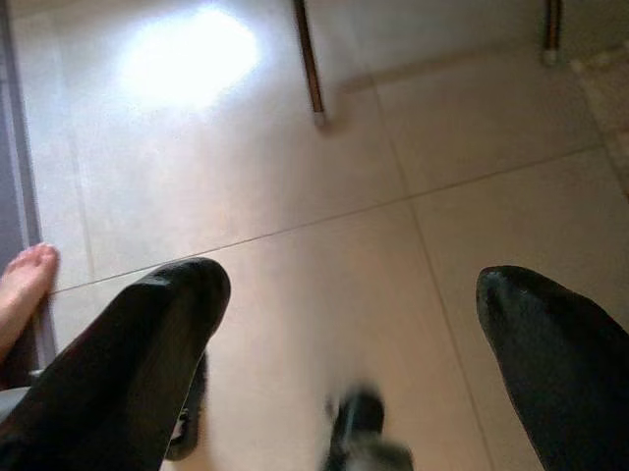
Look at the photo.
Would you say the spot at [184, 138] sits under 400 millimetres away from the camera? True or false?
False

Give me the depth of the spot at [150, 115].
About 747 millimetres

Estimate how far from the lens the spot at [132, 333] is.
About 64 millimetres

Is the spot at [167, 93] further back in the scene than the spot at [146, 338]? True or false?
True

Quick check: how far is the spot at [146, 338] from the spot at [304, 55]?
About 664 millimetres

